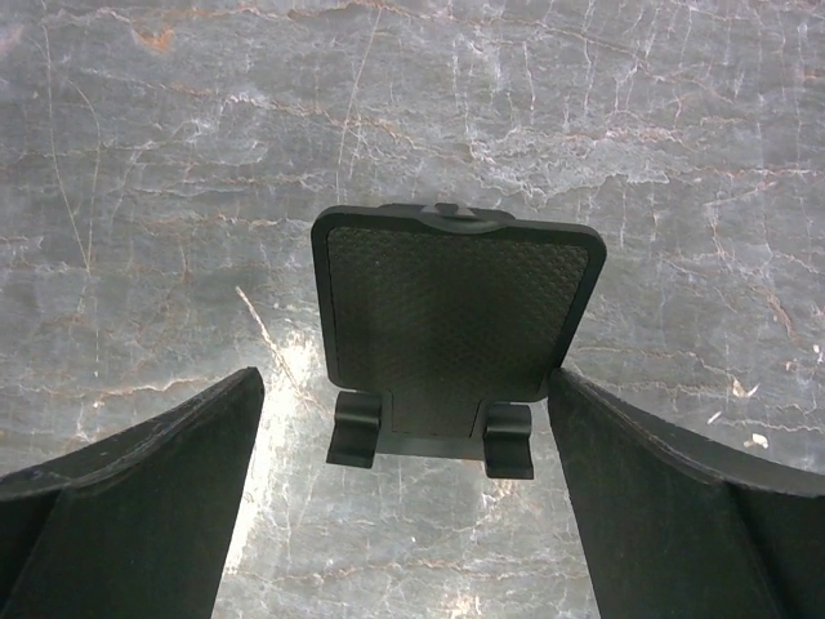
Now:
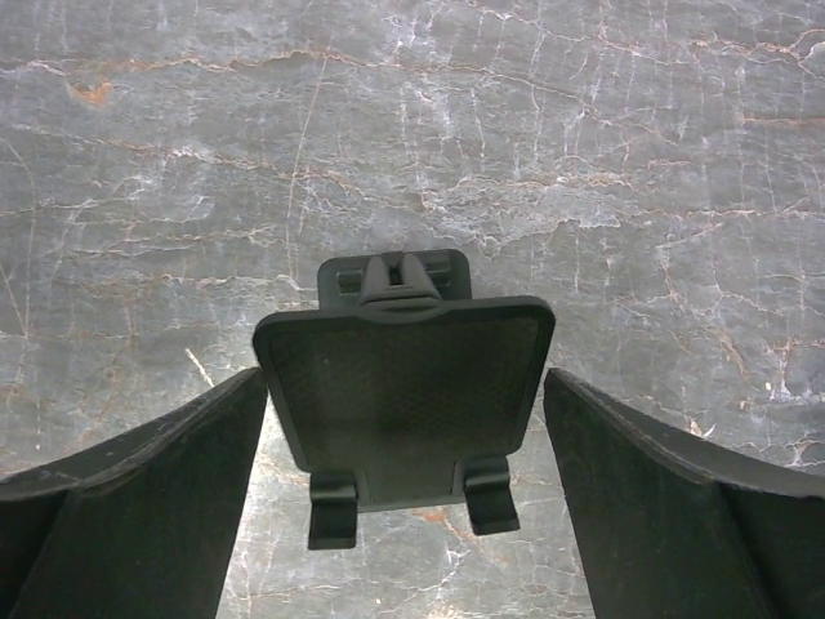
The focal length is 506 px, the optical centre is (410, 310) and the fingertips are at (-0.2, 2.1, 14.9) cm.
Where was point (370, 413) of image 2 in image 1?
[408, 328]
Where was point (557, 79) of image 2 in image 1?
[611, 33]
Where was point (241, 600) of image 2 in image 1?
[281, 529]
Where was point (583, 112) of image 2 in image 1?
[635, 67]
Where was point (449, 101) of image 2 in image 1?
[500, 53]
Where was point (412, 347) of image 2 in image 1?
[462, 260]
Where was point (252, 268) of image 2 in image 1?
[302, 212]
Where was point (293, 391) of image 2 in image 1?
[340, 291]
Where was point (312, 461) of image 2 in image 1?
[344, 375]
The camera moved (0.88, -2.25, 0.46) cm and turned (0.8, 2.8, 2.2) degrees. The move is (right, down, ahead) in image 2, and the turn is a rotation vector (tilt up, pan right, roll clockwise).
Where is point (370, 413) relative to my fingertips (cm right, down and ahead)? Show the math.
Match in image 1: (408, 328)
Lens distortion: small
Corrected for the turn = (408, 328) rotated by (-0.8, -2.8, -2.2) degrees = (384, 336)
Shift in y = 336 − 413 = -77 px
Pixels from centre = 336 − 310 = 26 px
Depth = (focal length × move down − pixels from centre × move ahead) / shift = (506 × (-2.25) − 26 × 0.46) / (-77) = (-1138.5 − 11.96) / (-77) = -1150.46 / (-77) = 14.9 cm
Right of the camera = (x − centre x) × depth / focal length = (370 − 410) × 14.9 / 506 = -1.2 cm
Down from the camera = (y − centre y) × depth / focal length = (413 − 310) × 14.9 / 506 = 3.0 cm
Offset = (right, down, depth) − fingertips = (-1.2, 3.0, 14.9) − (-0.2, 2.1, 14.9) = (-1.0, 0.9, 0.0) cm
Between the fingers? yes
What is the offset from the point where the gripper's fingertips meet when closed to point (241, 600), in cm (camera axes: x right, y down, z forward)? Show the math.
Match in image 1: (281, 529)
Lens distortion: small
Corrected for the turn = (281, 529) rotated by (-0.8, -2.8, -2.2) degrees = (262, 546)
Shift in y = 546 − 600 = -54 px
Pixels from centre = 546 − 310 = 236 px
Depth = (focal length × move down − pixels from centre × move ahead) / shift = (506 × (-2.25) − 236 × 0.46) / (-54) = (-1138.5 − 108.56) / (-54) = -1247.06 / (-54) = 23.1 cm
Right of the camera ≈ -7.8 cm
Down from the camera ≈ 13.4 cm
Offset = (right, down, depth) − fingertips = (-7.8, 13.4, 23.1) − (-0.2, 2.1, 14.9) = (-7.6, 11.3, 8.2) cm
Between the fingers? no
